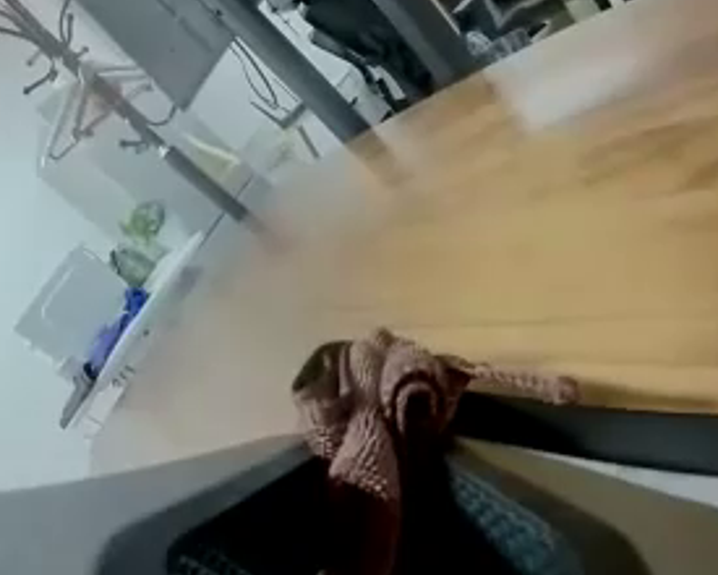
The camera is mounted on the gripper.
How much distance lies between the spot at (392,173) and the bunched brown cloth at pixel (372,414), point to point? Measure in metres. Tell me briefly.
About 0.303 m.
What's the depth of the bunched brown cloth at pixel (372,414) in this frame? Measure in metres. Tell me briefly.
I'd say 0.099 m.
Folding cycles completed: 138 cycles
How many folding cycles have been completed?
A total of 138 folding cycles have been completed.
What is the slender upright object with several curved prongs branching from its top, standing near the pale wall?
It appears to be a coat rack.
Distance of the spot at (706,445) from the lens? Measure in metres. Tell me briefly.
The spot at (706,445) sits about 0.076 m away.
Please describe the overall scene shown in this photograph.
The photograph shows a tilted indoor view dominated by a wood-toned surface, with a bunched, pinkish-brown textile held at the gripper in the foreground. Beyond the surface are a pale wall, a rack with curved prongs, dark grey posts, and assorted items, including something blue and something green. Parts of the image are blurred.
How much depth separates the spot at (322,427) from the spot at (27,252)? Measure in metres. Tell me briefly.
1.482 m farther.
